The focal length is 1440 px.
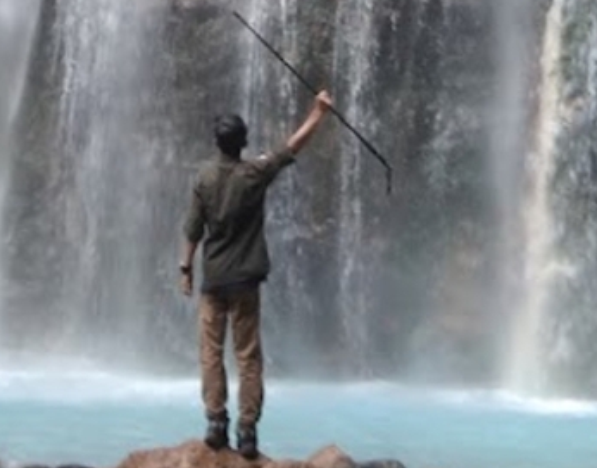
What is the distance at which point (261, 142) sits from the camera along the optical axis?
1433 cm

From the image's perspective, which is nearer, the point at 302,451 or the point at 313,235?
the point at 302,451

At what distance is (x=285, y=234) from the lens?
559 inches

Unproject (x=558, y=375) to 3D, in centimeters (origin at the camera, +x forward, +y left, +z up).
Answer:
(1293, -231, -125)

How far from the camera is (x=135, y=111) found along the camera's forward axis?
15087 millimetres

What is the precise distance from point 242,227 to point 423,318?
22.7 ft

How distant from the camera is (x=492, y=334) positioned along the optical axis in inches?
532

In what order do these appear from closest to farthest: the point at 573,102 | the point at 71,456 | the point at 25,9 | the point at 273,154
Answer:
the point at 273,154, the point at 71,456, the point at 573,102, the point at 25,9

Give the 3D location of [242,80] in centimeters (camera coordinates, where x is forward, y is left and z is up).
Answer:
(1465, 57, 157)

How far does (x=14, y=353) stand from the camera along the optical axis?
1488cm

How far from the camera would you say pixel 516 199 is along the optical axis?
13649mm

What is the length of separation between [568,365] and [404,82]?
3210mm

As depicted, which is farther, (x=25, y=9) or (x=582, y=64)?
(x=25, y=9)

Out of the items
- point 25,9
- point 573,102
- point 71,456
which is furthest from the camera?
point 25,9

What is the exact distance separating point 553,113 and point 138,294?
15.1ft

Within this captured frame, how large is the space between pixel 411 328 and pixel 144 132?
3.54 m

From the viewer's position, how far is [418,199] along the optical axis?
14.0 meters

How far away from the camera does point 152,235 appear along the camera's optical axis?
14.9 metres

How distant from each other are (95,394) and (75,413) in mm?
1212

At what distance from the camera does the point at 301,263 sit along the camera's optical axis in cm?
1415

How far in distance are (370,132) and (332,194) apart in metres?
0.72

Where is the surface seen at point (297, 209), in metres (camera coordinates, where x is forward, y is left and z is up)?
(14.18, 0.01, 0.24)

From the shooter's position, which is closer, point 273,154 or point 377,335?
point 273,154
